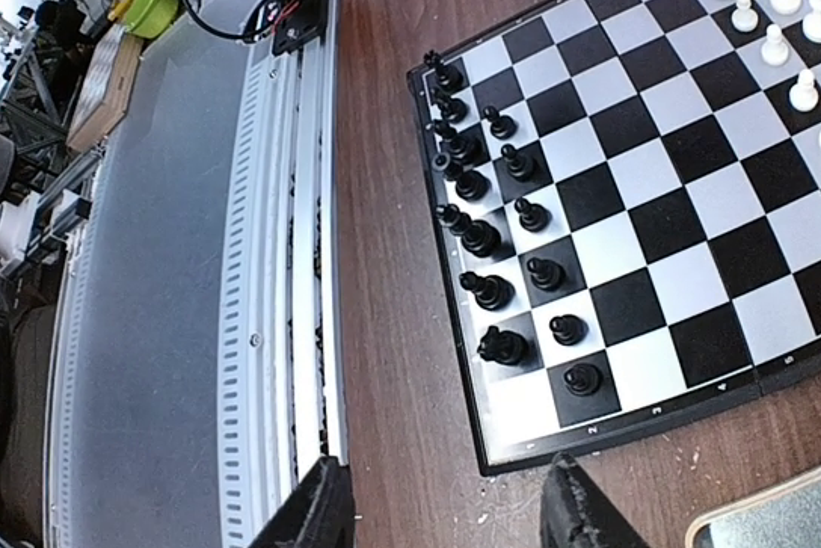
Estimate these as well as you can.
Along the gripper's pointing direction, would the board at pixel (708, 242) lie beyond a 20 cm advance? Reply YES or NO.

NO

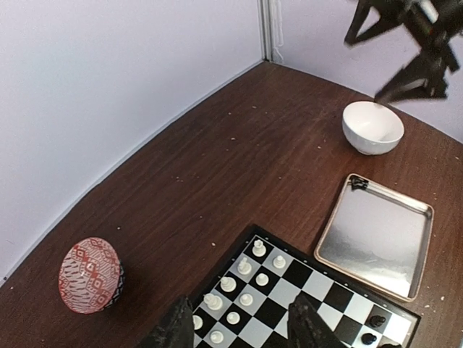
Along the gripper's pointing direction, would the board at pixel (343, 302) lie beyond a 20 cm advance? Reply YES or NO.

NO

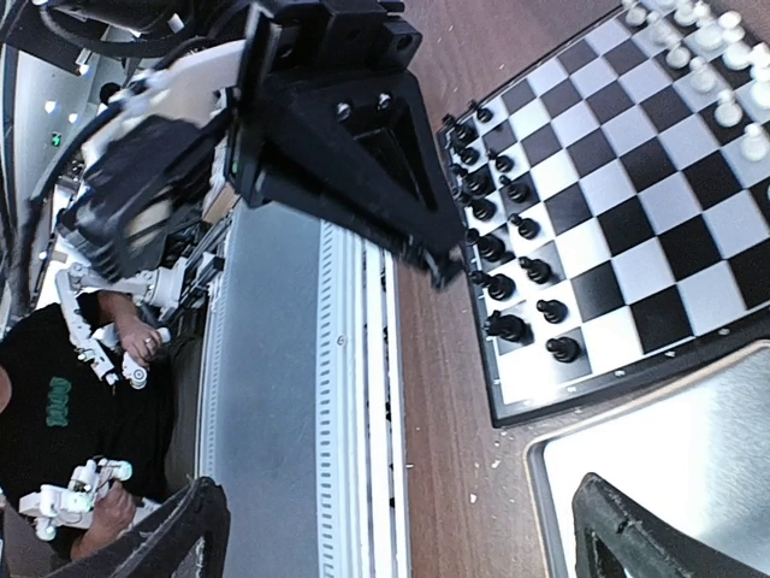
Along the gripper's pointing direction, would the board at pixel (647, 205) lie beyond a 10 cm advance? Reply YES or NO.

YES

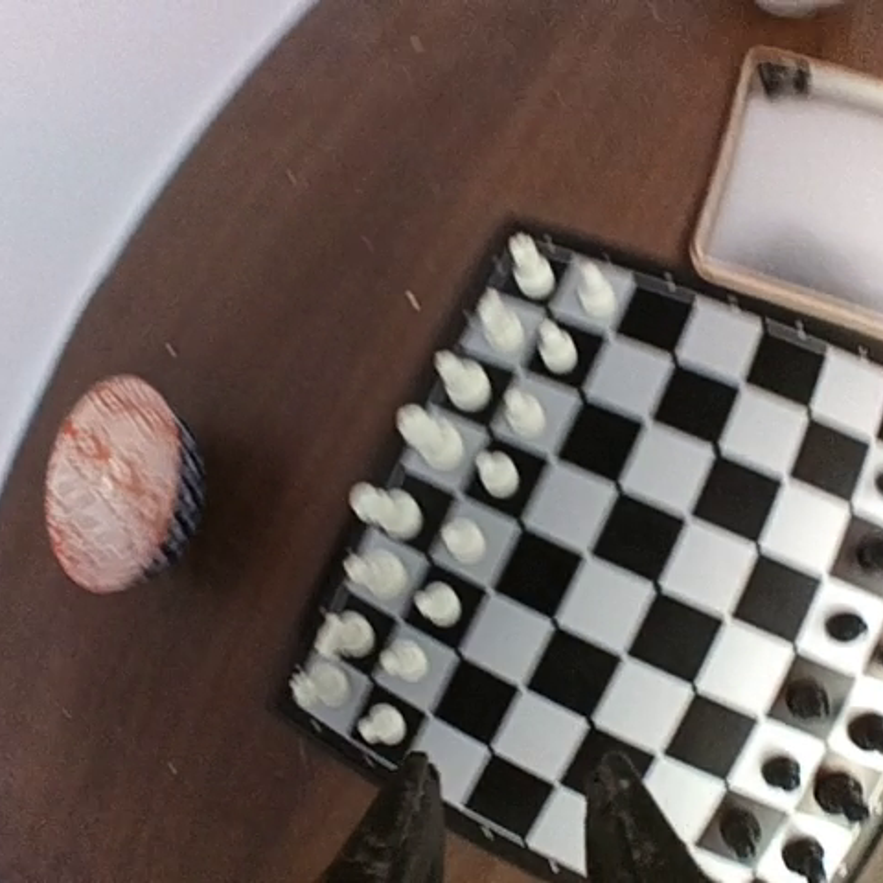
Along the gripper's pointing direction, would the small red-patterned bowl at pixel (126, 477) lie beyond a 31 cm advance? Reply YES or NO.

NO

